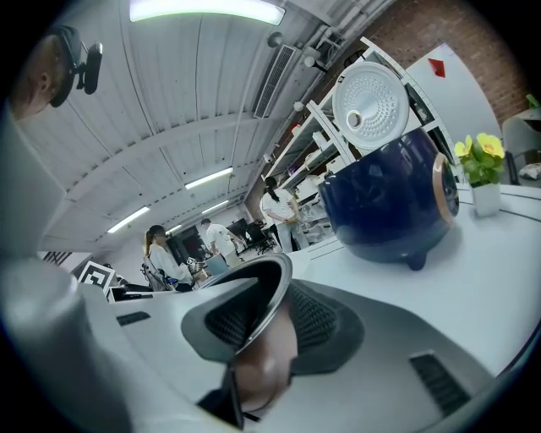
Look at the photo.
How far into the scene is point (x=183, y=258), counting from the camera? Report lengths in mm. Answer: 4727mm
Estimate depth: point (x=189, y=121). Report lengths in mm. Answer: 1465mm
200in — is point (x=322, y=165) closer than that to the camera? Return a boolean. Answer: True
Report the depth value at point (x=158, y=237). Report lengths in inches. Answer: 44.9in
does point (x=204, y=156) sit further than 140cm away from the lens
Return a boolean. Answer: True
